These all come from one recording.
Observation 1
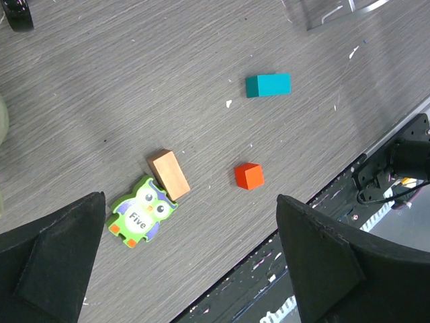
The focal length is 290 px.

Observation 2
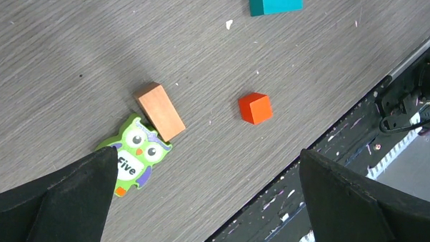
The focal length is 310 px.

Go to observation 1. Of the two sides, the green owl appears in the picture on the left.
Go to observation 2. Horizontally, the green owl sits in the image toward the left.
